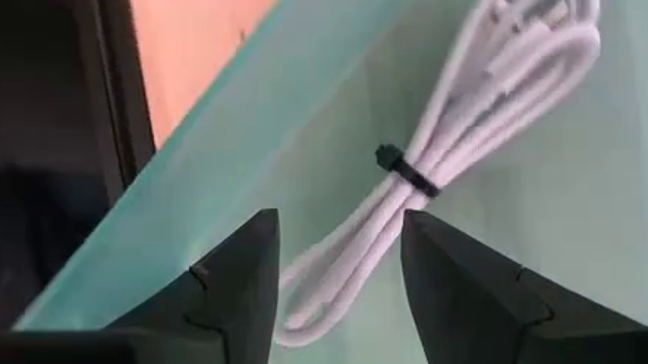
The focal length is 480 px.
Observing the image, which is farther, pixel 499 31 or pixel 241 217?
pixel 241 217

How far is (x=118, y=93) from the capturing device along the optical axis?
153 millimetres

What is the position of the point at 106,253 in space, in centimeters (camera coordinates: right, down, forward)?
(-4.7, 1.5, 10.2)

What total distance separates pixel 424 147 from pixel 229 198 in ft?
0.201

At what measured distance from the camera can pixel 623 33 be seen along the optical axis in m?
0.127

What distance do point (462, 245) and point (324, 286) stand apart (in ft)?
0.180

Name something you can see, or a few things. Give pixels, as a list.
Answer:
- coiled white cable [484,66]

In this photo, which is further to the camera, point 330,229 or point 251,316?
point 330,229

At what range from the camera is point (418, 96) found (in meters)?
0.138

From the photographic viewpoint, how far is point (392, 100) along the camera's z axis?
0.457ft

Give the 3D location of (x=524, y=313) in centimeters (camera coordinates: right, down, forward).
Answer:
(2.6, 1.7, 6.4)

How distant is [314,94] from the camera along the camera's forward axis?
138mm

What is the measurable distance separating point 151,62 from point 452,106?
0.313 feet

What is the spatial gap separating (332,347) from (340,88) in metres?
0.081

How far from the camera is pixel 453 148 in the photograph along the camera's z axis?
0.410 feet

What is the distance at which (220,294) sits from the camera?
67 mm

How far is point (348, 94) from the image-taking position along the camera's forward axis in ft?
0.464

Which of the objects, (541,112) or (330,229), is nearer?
(541,112)
